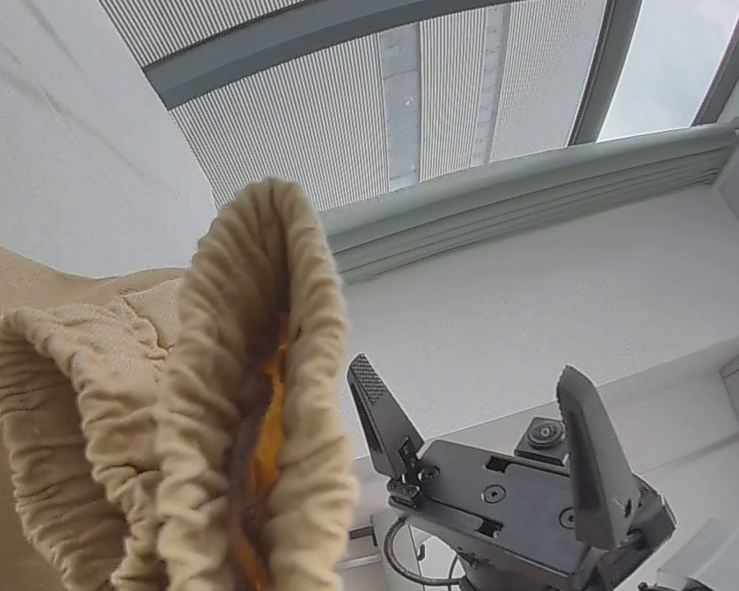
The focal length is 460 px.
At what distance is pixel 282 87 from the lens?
1.336m

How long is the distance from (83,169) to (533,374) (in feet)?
6.096

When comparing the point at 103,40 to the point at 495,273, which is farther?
the point at 495,273

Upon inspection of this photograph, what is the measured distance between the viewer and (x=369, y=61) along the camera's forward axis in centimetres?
137.8

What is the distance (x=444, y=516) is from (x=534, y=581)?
0.058 metres

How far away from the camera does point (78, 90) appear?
1.635 feet

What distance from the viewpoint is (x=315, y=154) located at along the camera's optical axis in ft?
5.224

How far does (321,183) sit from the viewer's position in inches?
67.50

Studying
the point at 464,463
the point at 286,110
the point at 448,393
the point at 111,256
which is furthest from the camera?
the point at 448,393

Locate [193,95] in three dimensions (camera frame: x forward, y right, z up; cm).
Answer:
(120.6, -44.9, 58.3)

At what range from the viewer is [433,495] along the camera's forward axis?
0.743 feet

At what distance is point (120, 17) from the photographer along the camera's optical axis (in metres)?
1.033

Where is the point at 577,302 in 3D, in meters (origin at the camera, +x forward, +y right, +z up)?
(2.085, 0.920, -0.005)

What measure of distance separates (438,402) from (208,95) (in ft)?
4.520

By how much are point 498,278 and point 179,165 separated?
1.491 metres

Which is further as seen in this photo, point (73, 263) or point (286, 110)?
point (286, 110)

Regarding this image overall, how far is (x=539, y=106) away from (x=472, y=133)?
28.4 cm

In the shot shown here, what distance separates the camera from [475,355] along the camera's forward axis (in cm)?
195.4

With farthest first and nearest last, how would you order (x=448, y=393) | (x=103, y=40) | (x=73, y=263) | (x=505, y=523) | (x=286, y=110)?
(x=448, y=393) → (x=286, y=110) → (x=103, y=40) → (x=73, y=263) → (x=505, y=523)

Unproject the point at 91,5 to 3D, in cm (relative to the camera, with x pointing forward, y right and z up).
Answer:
(72.2, -46.8, 59.6)

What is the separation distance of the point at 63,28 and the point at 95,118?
0.518ft

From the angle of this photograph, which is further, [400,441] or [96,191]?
[96,191]

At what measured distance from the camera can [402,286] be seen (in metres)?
2.081
